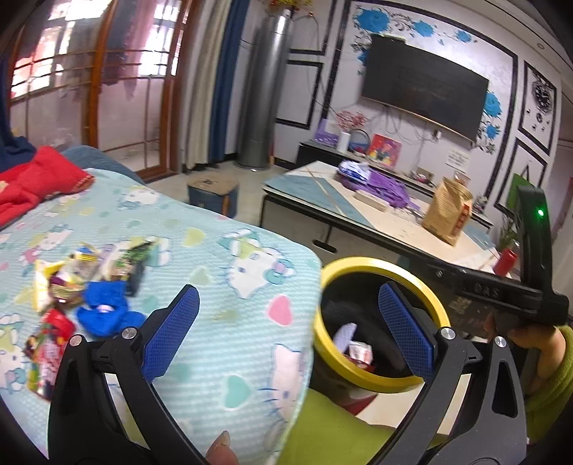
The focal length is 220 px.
[request] Distance of the spot at pixel (210, 302) from the lens? Answer in a sentence.
[reply] From where the picture was taken, the spot at pixel (210, 302) is about 8.3 inches away.
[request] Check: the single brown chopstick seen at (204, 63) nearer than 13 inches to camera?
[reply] I don't see the single brown chopstick anywhere in the frame.
[request] Check whether the camera can see a patterned blanket.
[reply] Yes.
[request] Please give distance of the spot at pixel (327, 138) from the spot at pixel (399, 157). Answer in a sentence.
[reply] The direct distance between the spot at pixel (327, 138) and the spot at pixel (399, 157) works out to 29.6 inches.
